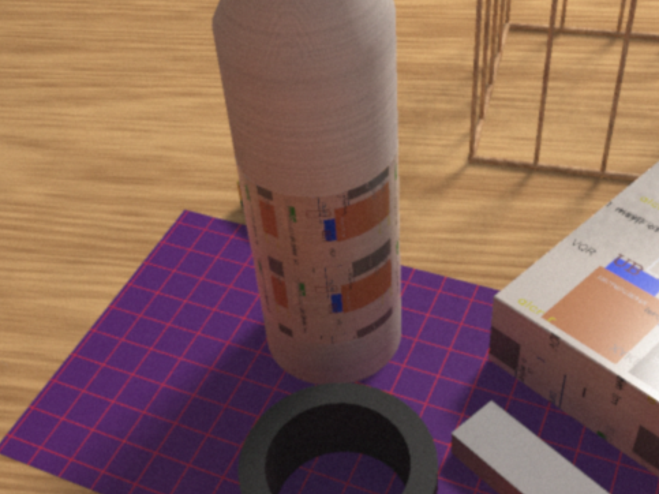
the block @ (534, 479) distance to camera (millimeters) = 492
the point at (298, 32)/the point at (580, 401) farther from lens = point at (580, 401)
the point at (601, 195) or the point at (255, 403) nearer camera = point at (255, 403)
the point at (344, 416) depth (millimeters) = 510
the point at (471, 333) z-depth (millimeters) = 593
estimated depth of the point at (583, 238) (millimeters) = 566
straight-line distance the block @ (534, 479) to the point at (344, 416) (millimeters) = 107
